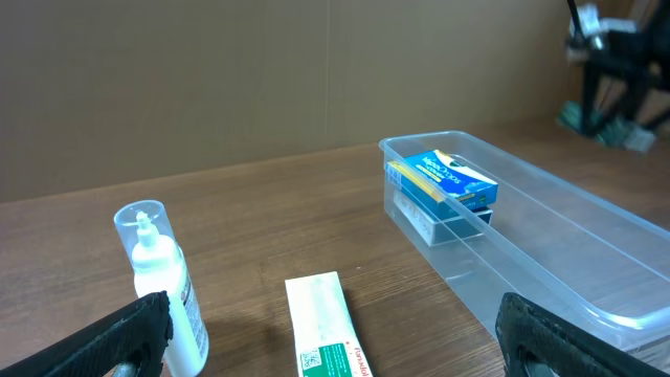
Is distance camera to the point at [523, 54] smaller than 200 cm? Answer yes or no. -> Yes.
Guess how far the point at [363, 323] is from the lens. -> 30.6 cm.
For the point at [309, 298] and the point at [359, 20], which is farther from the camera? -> The point at [359, 20].
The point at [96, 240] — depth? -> 41.6 cm.
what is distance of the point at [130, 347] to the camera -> 7.7 cm.
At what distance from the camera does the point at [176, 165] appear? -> 56.8 cm.
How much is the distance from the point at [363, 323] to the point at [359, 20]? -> 48.8 cm.
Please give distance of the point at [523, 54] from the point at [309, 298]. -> 75.1 cm.
